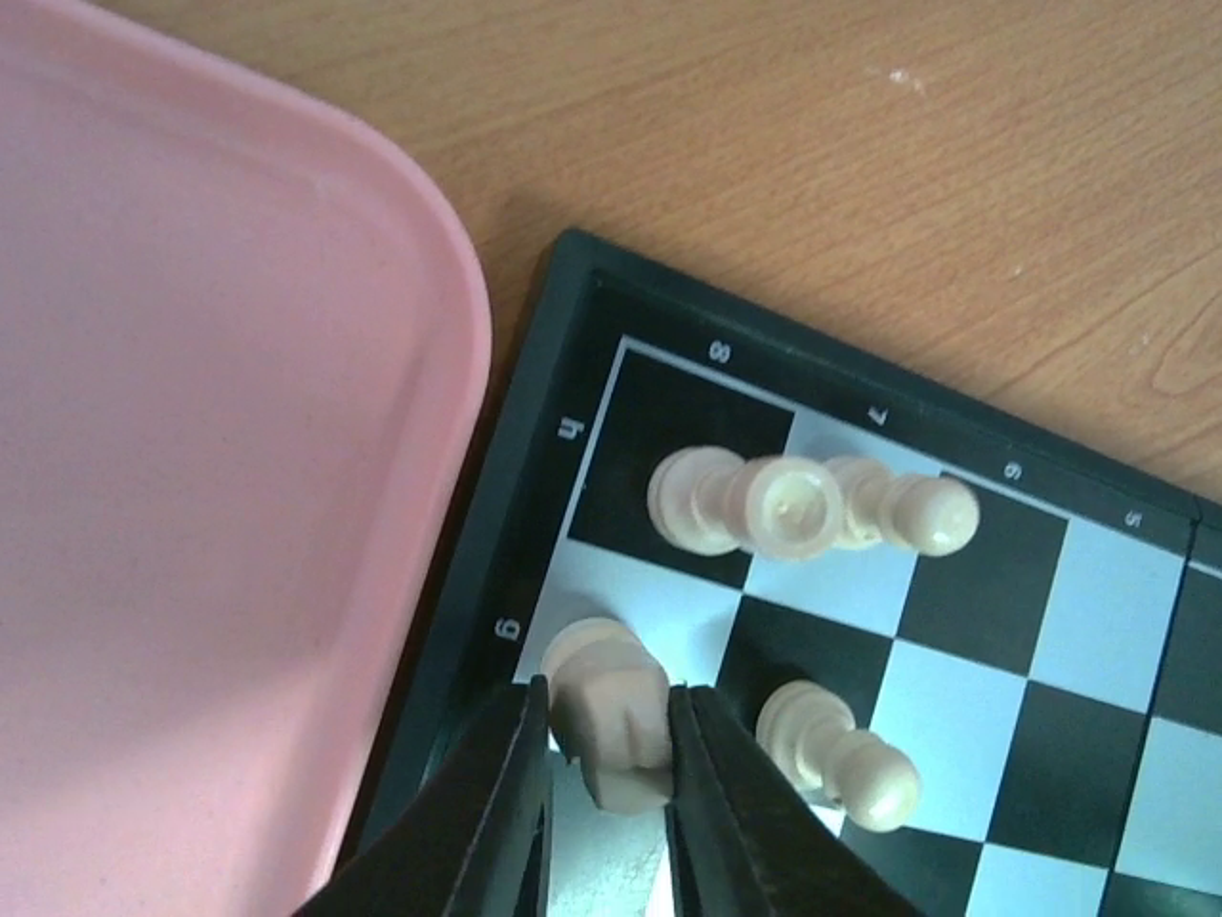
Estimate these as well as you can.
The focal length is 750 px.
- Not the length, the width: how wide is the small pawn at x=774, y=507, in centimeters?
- Something like 1.1 cm.
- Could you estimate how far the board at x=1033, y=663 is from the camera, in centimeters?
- Estimated at 14.1 cm.
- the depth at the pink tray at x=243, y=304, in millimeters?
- Its depth is about 115 mm.
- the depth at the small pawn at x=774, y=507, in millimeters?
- Looks like 92 mm.
